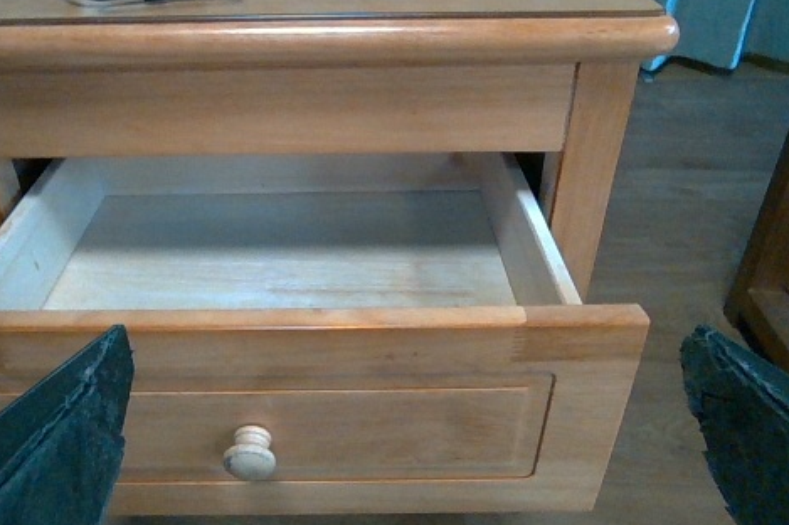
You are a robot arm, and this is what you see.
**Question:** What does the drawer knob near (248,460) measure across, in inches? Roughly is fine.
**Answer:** 1

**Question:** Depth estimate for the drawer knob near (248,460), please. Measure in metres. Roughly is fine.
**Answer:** 0.32

